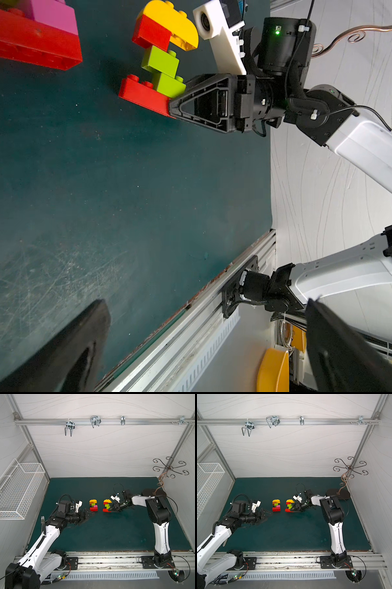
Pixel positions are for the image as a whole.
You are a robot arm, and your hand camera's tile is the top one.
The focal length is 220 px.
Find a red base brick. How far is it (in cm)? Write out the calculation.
Pixel: (142, 93)
Edges: (121, 84), (168, 103)
Span in pixels = sqrt((168 - 121)^2 + (103 - 84)^2) = 51 px
Real span ≈ 5.0 cm
Depth = focal length * real span / span in pixels = 220 * 5.0 / 51 = 21.6 cm
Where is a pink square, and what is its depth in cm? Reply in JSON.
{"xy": [51, 15], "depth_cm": 16.2}
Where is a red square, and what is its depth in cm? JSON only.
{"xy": [152, 32], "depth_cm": 21.2}
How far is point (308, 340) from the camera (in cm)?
9.3
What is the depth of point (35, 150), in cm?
18.4
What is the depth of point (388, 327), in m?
0.672
